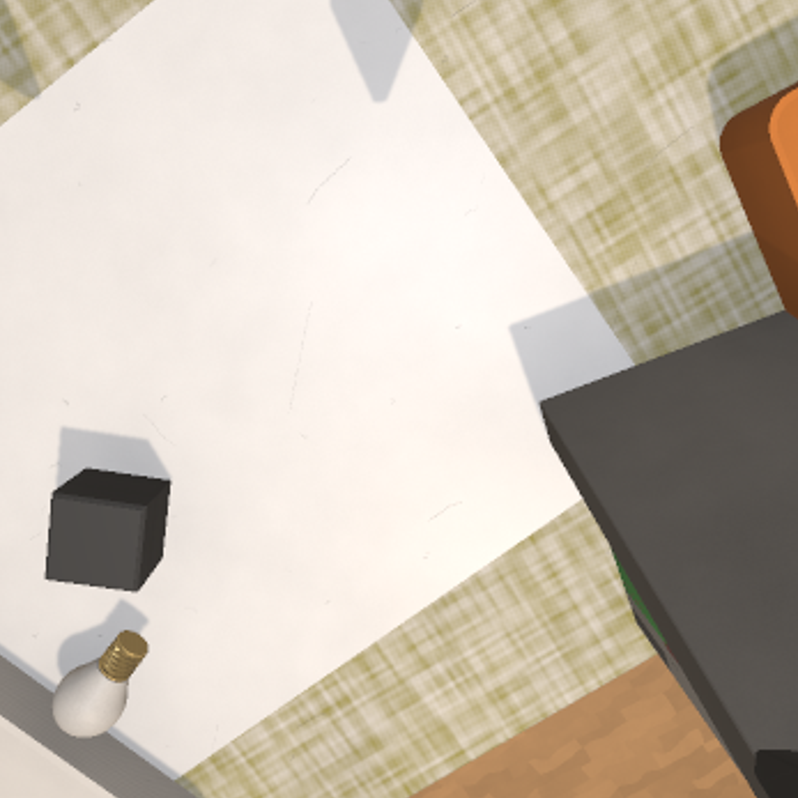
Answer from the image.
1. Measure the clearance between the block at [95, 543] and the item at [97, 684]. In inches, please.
About 1 in.
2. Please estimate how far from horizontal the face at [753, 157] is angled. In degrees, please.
About 90 degrees.
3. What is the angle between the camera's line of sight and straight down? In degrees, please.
About 11 degrees.
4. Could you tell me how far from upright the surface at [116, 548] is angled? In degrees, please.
About 90 degrees.
